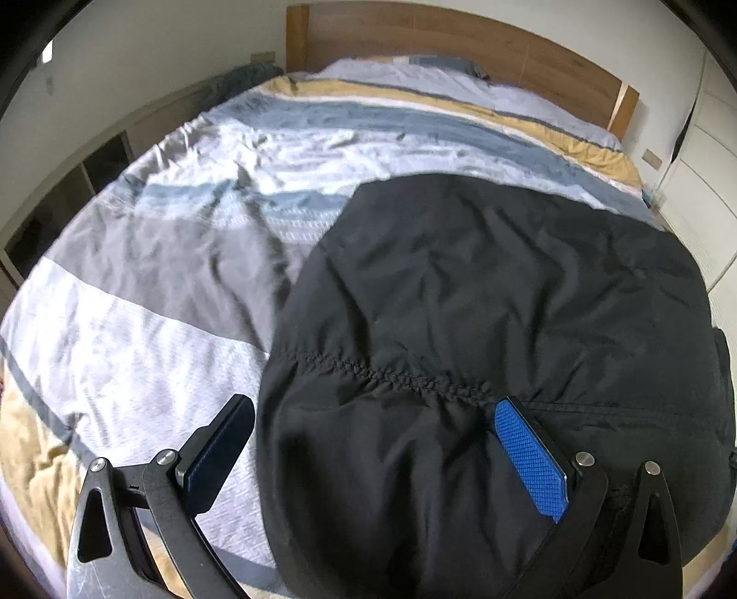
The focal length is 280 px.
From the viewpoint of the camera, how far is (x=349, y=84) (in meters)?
0.851

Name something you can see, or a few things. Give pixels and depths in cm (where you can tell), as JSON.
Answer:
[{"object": "wooden headboard", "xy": [460, 41]}, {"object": "bed", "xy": [161, 276], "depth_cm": 27.4}]

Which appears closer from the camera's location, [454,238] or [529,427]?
[529,427]

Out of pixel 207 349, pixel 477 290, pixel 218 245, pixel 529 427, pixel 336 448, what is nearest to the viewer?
pixel 529 427

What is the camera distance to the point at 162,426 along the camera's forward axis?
0.603 ft

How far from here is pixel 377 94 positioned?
2.703 feet

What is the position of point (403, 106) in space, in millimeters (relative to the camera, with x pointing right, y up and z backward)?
(96, 693, -755)

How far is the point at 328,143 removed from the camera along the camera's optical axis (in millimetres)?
514

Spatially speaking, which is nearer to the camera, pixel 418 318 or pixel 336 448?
pixel 336 448

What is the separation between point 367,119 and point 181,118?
3.869 ft

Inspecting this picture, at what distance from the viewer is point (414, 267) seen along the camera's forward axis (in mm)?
159

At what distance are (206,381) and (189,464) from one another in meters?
0.183

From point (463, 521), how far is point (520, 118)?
4.025ft

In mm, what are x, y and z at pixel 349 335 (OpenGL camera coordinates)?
(-13, -11, -146)

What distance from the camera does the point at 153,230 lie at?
31.9 cm

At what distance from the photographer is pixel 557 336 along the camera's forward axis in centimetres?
12.1

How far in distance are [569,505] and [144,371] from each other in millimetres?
320

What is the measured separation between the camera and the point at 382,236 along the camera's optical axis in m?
0.178
